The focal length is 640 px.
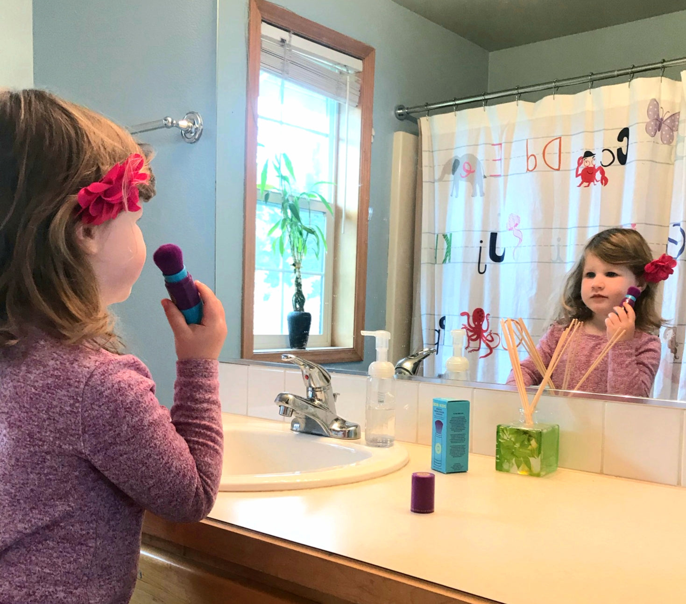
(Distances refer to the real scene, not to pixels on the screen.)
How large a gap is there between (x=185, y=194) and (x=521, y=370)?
0.94m

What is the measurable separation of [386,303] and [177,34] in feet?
2.88

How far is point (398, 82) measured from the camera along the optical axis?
1349 millimetres

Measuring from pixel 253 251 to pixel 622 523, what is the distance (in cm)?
106

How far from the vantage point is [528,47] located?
118cm

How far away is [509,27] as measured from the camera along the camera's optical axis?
3.93ft

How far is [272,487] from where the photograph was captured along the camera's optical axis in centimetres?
92

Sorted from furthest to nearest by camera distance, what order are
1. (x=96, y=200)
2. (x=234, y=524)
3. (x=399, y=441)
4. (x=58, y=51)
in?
(x=58, y=51) → (x=399, y=441) → (x=234, y=524) → (x=96, y=200)

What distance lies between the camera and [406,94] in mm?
1324

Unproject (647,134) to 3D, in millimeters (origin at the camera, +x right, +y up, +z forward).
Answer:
(500, 275, 1048)

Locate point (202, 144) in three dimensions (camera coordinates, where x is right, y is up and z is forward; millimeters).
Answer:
(-356, 399, 1618)

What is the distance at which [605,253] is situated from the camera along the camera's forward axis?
1.09 meters

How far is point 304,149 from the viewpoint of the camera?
60.6 inches

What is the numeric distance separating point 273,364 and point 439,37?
2.64 ft

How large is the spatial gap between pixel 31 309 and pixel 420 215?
2.71 ft

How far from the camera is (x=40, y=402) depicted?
622 mm

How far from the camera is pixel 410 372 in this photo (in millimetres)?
1275

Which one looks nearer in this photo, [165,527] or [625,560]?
[625,560]

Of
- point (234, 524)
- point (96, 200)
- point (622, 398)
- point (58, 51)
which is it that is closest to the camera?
point (96, 200)

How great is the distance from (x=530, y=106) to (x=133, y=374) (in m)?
0.87

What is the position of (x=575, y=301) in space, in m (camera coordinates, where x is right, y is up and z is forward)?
(0.41, 0.00, 1.12)

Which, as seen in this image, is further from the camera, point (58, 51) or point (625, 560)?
point (58, 51)

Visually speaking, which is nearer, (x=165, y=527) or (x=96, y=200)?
(x=96, y=200)
